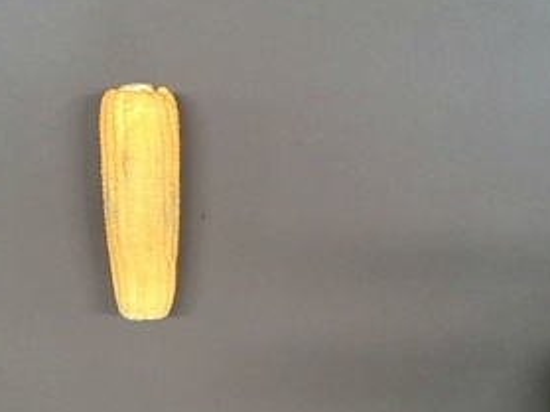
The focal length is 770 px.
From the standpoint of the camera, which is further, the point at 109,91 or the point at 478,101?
the point at 478,101

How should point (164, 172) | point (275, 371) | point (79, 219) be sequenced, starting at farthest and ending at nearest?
1. point (275, 371)
2. point (79, 219)
3. point (164, 172)

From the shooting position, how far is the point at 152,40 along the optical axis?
1.656 ft

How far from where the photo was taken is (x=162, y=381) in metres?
0.547

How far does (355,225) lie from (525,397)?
0.622 feet

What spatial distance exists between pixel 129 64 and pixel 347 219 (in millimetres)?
185

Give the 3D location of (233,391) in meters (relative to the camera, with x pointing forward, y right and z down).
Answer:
(0.555, -0.031, 0.136)

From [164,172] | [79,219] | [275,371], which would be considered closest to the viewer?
[164,172]

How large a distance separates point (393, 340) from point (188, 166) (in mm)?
196

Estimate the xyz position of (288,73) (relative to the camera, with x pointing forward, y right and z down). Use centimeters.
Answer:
(52.1, 0.8, -8.8)

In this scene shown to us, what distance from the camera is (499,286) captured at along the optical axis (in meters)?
0.568

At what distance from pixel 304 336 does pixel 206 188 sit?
0.427 feet

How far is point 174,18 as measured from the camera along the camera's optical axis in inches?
19.85

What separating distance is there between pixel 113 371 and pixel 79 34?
23.7cm

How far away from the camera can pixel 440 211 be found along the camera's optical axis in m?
0.552

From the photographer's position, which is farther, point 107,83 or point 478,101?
point 478,101

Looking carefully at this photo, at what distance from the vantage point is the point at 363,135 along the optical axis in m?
0.535

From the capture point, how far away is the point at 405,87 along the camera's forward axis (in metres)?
0.533

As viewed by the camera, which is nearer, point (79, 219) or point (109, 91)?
point (109, 91)

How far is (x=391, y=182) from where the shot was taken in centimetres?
54.4

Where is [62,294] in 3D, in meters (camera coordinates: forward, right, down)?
(0.526, -0.151, 0.063)

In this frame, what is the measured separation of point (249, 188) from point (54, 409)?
215 millimetres

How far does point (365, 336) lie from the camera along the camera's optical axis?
561mm
